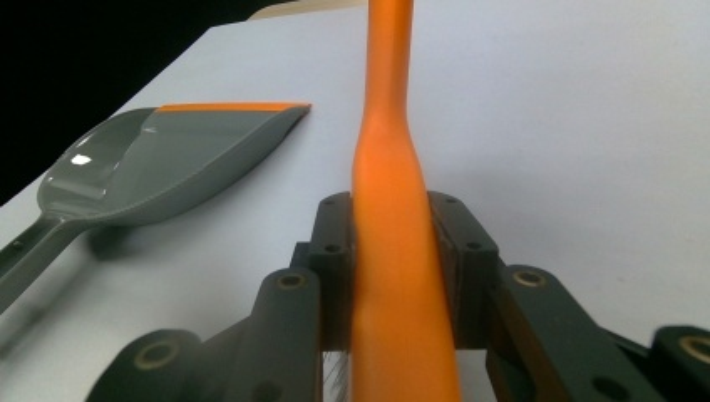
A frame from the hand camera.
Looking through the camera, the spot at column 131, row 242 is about 23.4 centimetres away.
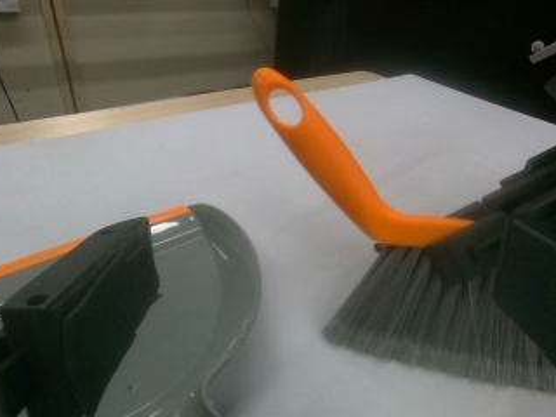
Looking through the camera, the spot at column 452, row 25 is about 97.0 centimetres away.
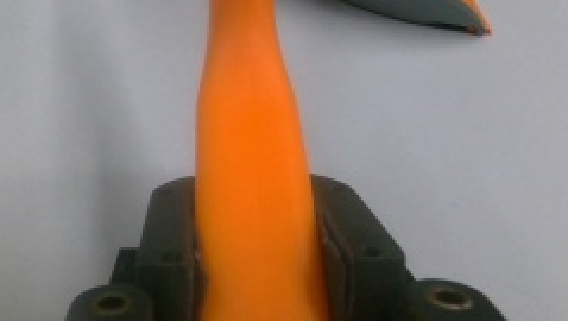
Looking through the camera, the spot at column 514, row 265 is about 19.9 centimetres away.
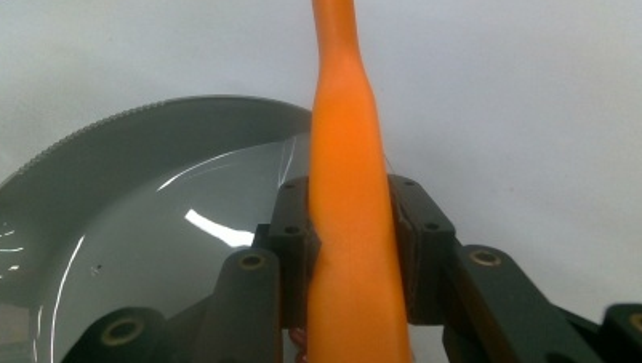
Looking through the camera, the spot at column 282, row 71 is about 23.0 centimetres away.
